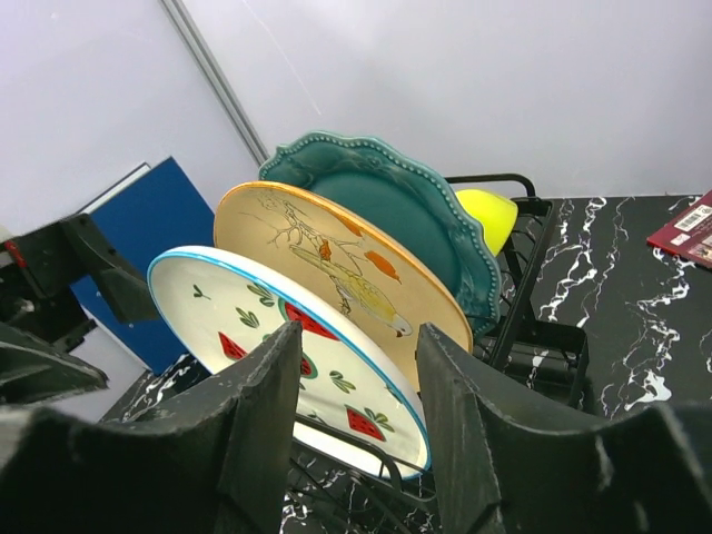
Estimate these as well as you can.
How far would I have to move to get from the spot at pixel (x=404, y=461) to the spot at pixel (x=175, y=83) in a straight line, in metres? About 0.922 m, straight-line.
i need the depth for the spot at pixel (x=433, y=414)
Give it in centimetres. Approximately 11.5 cm.
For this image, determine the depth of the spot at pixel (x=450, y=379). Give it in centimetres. About 9.5 cm from the camera.
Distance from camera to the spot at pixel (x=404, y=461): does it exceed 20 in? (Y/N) N
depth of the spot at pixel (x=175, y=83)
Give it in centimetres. 90.1 cm, roughly.
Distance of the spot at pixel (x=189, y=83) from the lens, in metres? About 0.924 m.
